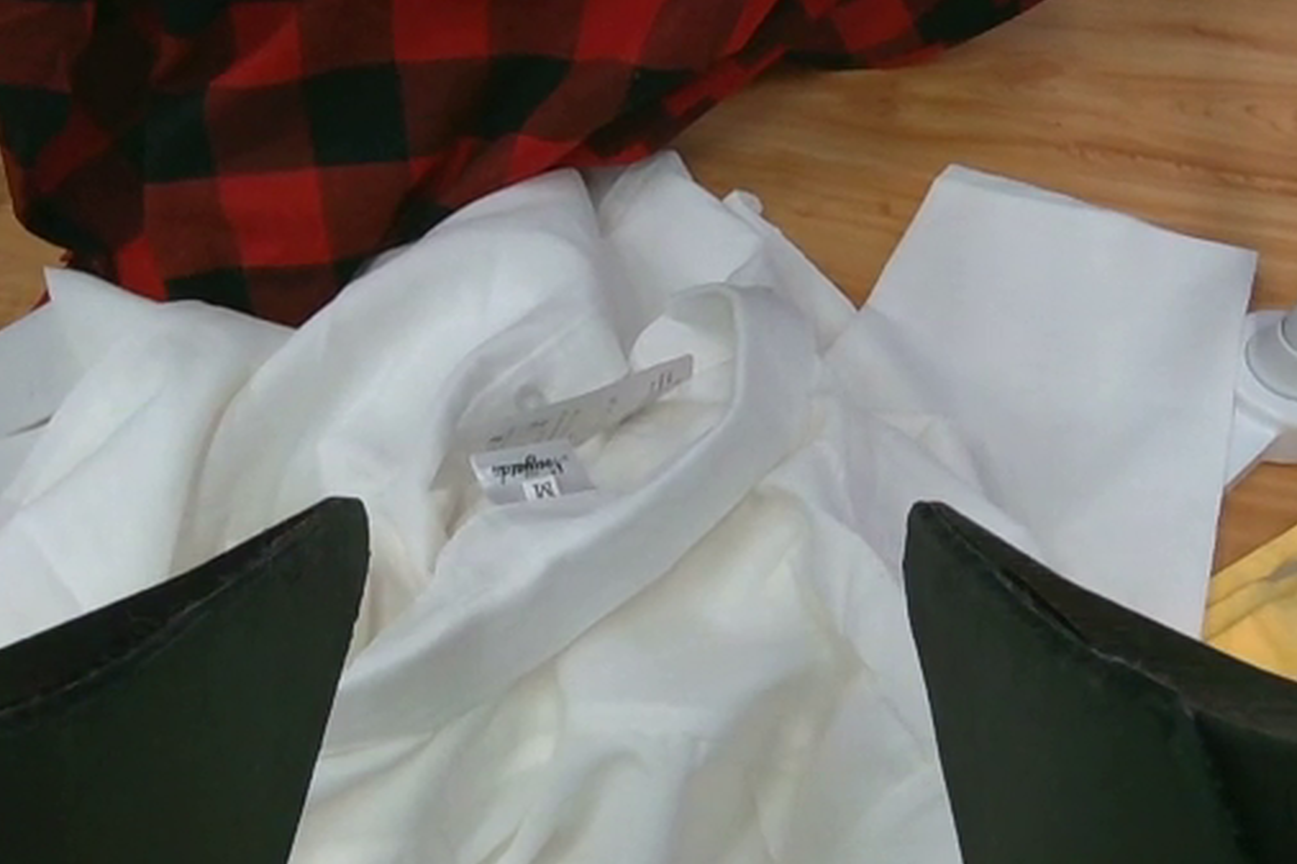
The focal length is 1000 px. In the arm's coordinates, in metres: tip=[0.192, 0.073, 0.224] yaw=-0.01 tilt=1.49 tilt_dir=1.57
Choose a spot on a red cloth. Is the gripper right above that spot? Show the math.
Red cloth: at (262, 24)
Where the gripper would land: (678, 778)
Error right in the image: about -0.157 m
Error up in the image: about 0.266 m
Image right, in the arm's axes = (cos(yaw), sin(yaw)) = (cos(-0.01), sin(-0.01)) = (1.000, -0.010)
Image up, in the arm's axes = (-sin(yaw), cos(yaw)) = (0.010, 1.000)
Move = error right * image right + error up * image up = -0.157 * (1.000, -0.010) + 0.266 * (0.010, 1.000) = (-0.154, 0.268) m
Goal = tip + move = (0.192, 0.073) + (-0.154, 0.268) = (0.038, 0.341) m
Distance to move = sqrt((-0.154)^2 + 0.268^2) = 0.309 m
Lined up (within 0.02 m)? 0.309 >= 0.02, so no
